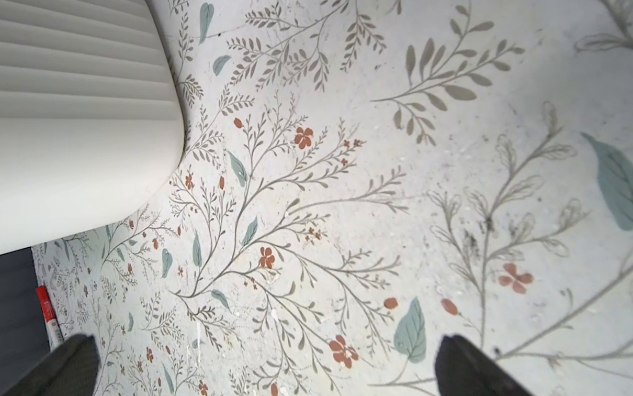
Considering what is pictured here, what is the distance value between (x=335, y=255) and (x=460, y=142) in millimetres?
95

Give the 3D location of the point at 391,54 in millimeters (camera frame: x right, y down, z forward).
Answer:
(38, -70, 182)

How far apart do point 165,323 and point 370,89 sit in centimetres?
31.2

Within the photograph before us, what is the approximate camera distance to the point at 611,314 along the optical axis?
0.501 ft

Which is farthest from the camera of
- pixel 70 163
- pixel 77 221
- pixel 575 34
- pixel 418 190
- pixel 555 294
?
pixel 77 221

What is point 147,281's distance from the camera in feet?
1.245

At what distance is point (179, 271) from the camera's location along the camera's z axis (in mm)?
337

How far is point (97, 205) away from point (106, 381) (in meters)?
0.342

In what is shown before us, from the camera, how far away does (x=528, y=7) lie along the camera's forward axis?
14.7 cm

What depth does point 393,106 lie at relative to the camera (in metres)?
0.186

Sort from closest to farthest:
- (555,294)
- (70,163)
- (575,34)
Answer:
(575,34)
(555,294)
(70,163)

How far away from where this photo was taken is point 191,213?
0.311m

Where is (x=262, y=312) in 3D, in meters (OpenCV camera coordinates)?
(-0.043, 0.079, 0.272)

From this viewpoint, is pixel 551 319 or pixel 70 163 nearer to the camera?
pixel 551 319

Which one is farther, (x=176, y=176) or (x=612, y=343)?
(x=176, y=176)

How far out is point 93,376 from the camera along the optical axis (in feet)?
0.302

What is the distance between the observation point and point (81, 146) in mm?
222

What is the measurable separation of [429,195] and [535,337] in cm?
6.7

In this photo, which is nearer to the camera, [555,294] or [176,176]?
[555,294]

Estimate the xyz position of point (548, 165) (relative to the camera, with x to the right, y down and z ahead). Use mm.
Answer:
(91, -14, 154)

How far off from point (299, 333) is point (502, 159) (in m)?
0.163

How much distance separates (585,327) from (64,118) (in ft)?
0.953

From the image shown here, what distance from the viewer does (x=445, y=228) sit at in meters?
0.182
